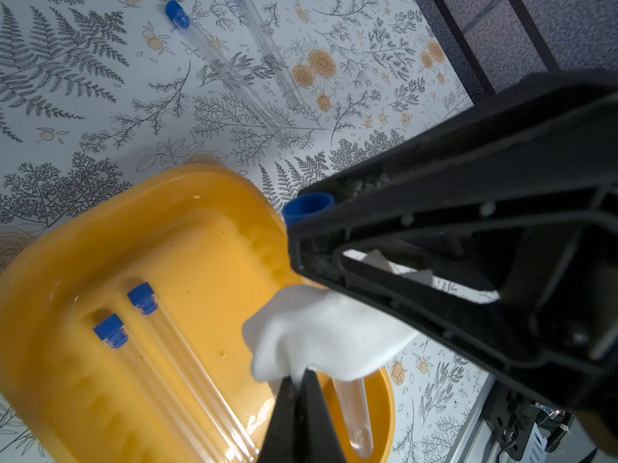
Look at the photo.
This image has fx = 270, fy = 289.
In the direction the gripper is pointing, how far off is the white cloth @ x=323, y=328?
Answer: 6 mm
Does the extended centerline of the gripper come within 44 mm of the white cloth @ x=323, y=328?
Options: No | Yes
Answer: Yes
